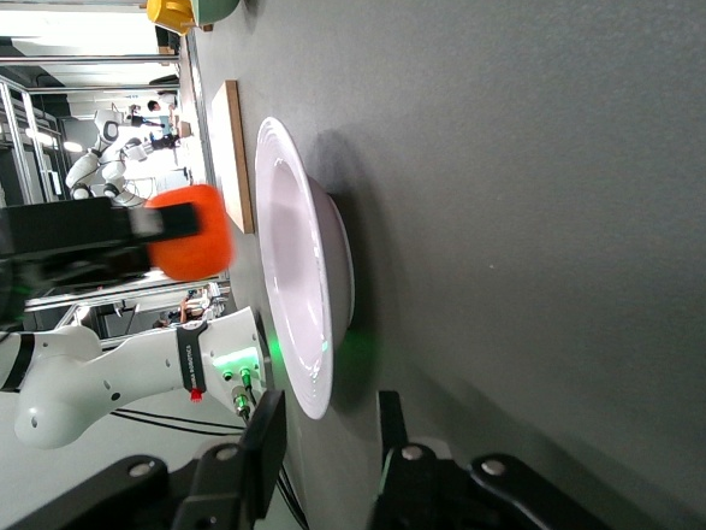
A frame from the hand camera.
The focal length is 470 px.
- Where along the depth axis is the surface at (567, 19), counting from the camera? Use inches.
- The camera is 4.7 in from the surface at (567, 19).
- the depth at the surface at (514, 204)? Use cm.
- Looks like 14.9 cm.
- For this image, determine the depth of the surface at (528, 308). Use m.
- About 0.150 m from the camera.
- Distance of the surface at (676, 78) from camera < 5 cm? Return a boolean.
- false
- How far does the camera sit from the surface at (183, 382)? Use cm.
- That's 81.9 cm.
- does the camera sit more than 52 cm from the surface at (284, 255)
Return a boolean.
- false
